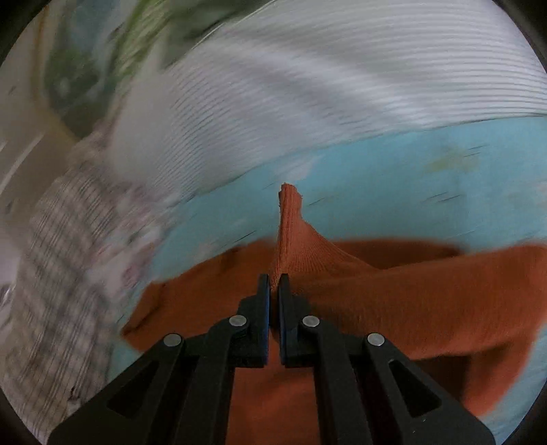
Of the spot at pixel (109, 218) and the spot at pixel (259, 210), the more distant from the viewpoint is the spot at pixel (109, 218).
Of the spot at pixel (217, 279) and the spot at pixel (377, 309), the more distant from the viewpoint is the spot at pixel (217, 279).
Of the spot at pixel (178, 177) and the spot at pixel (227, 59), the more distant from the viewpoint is the spot at pixel (178, 177).
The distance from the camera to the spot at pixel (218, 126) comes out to 34 cm.
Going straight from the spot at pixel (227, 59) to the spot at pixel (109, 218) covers 70 cm.
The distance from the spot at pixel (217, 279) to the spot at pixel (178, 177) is 33 cm.
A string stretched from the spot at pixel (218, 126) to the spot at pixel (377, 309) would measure 36 cm.
